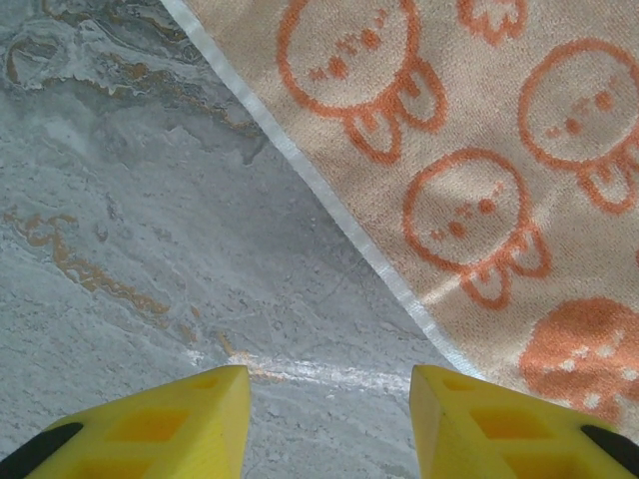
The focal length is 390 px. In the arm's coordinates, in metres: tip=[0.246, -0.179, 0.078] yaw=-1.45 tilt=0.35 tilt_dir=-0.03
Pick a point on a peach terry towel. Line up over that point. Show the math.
Peach terry towel: pixel (462, 132)
Where the gripper would land: (321, 311)
Error right in the image ≈ 0.054 m
Error up in the image ≈ 0.070 m
Image right, in the arm's axes = (cos(yaw), sin(yaw)) = (cos(-1.45), sin(-1.45)) = (0.121, -0.993)
Image up, in the arm's axes = (-sin(yaw), cos(yaw)) = (0.993, 0.121)
Move = error right × image right + error up × image up = 0.054 × (0.121, -0.993) + 0.070 × (0.993, 0.121) = (0.076, -0.045) m
Goal = tip + move = (0.246, -0.179) + (0.076, -0.045) = (0.322, -0.224) m
Distance to move = √(0.076² + (-0.045)²) = 0.088 m
Lined up before the move (within 0.02 m)? 0.088 ≥ 0.02, so no
